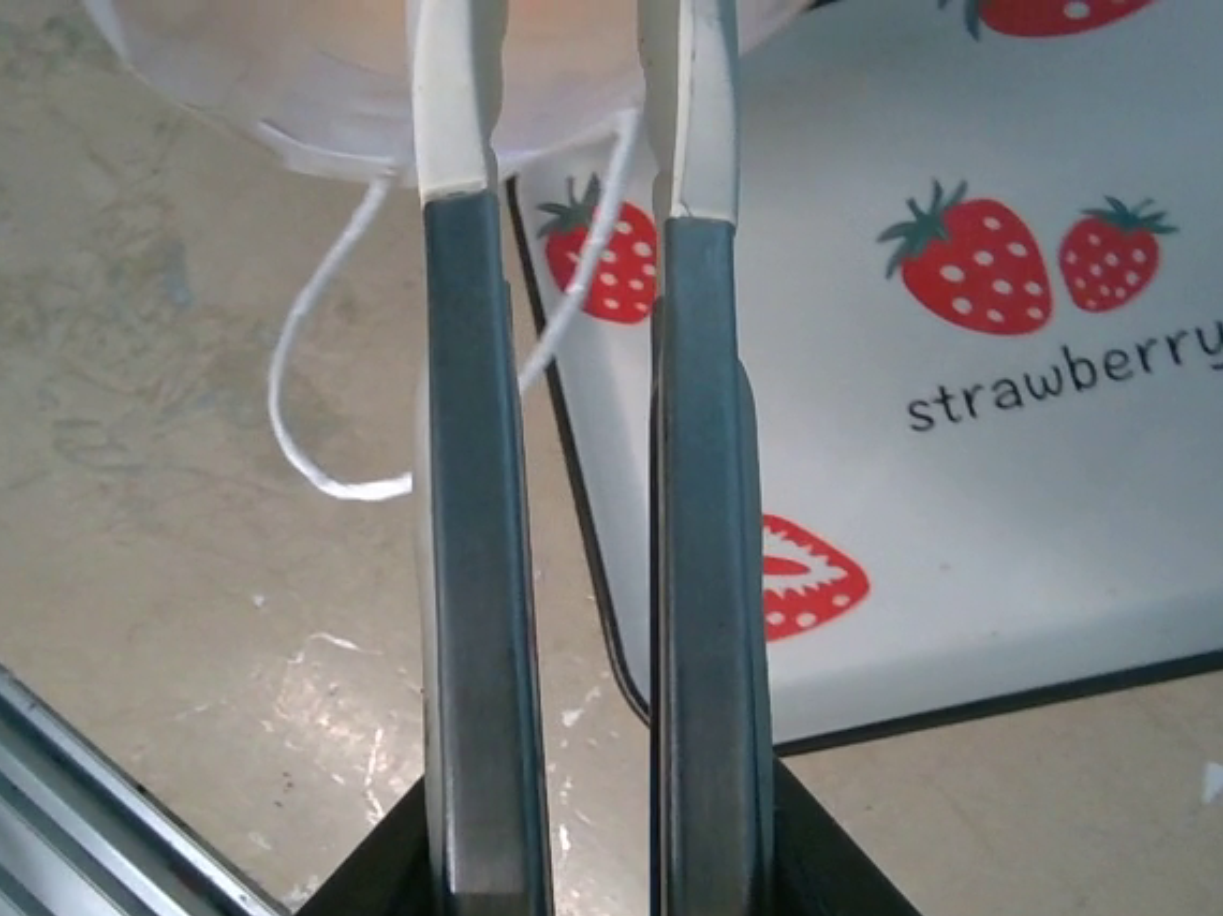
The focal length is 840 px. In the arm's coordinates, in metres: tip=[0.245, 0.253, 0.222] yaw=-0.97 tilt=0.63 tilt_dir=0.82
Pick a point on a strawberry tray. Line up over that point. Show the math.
Strawberry tray: pixel (1009, 213)
Spot straight below the gripper: (605, 796)
Error right in the picture ≈ 0.114 m
Error up in the picture ≈ 0.165 m
Picture right, in the arm's axes = (cos(yaw), sin(yaw)) = (cos(-0.97), sin(-0.97)) = (0.565, -0.825)
Picture up, in the arm's axes = (-sin(yaw), cos(yaw)) = (0.825, 0.565)
Move = error right · picture right + error up · picture up = 0.114 · (0.565, -0.825) + 0.165 · (0.825, 0.565) = (0.201, -0.001) m
Target = tip + move = (0.245, 0.253) + (0.201, -0.001) = (0.446, 0.252) m
Distance to move = √(0.201² + (-0.001)²) = 0.201 m
Lined up before moving (within 0.02 m)? 0.201 ≥ 0.02, so no
